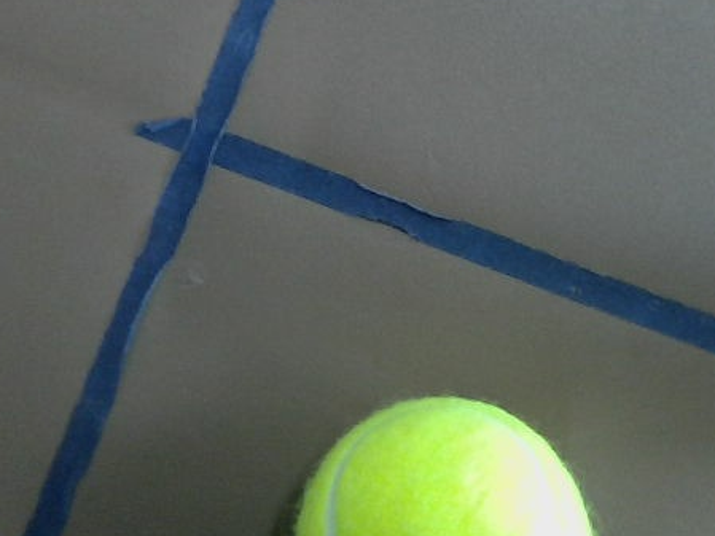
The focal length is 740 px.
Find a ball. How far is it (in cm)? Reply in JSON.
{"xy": [441, 481], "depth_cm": 15.1}
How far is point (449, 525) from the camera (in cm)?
14.6
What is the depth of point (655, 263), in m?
0.210
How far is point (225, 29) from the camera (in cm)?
21.0
